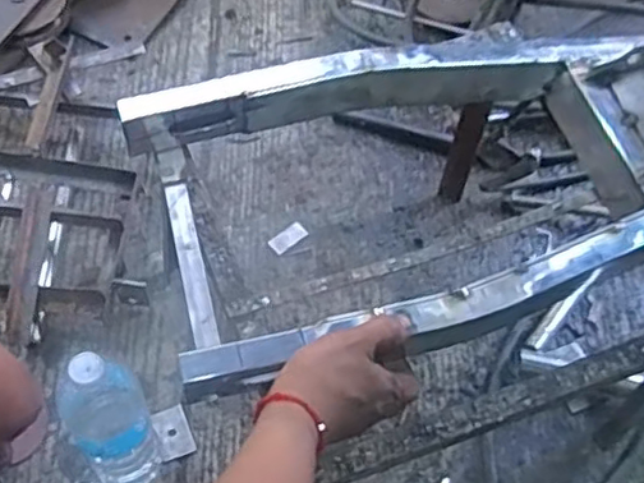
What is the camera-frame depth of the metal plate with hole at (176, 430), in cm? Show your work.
Opposite edges: (163, 409), (181, 461)
Physical size parallel to the image plane ~ 6.4 cm
Size in the image = sqrt((181 - 163)**2 + (461 - 409)**2) = 55 px
Focal length ~ 750 px
Depth = focal length * physical size / size in the image = 750 * 6.4 / 55 = 87.3 cm
